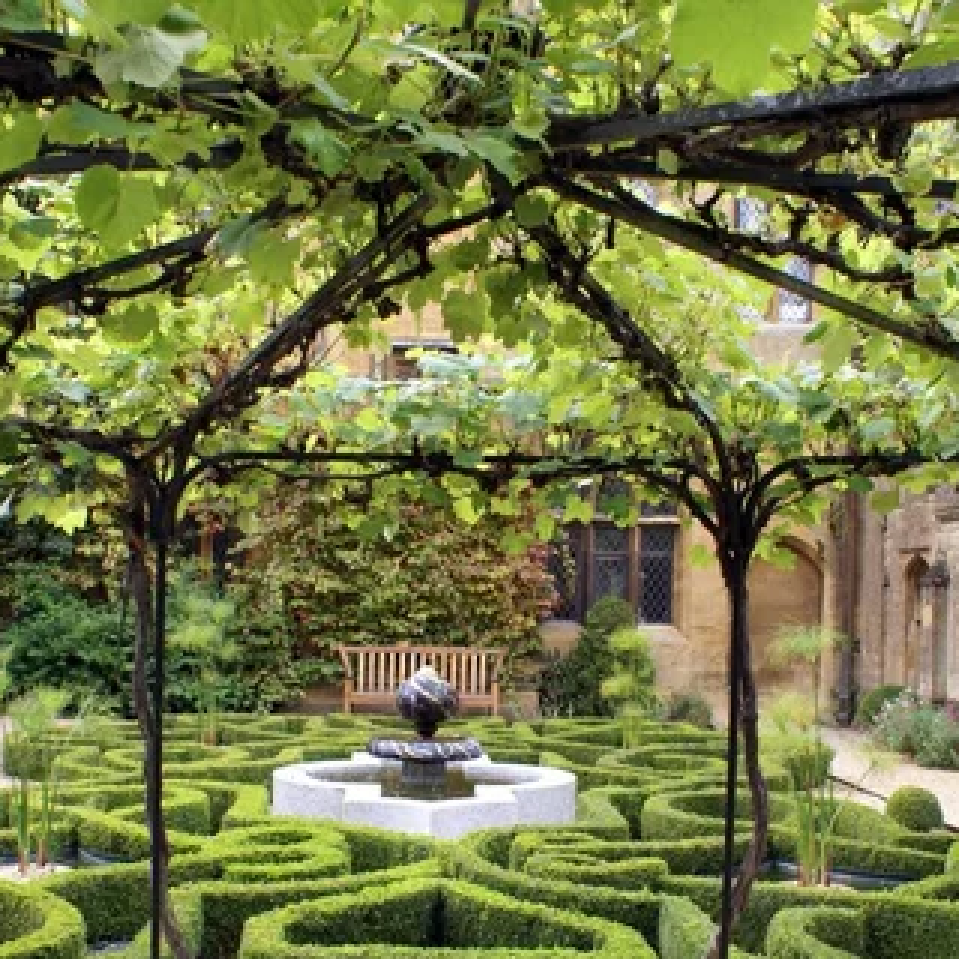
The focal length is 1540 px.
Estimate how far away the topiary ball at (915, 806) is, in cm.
988.3
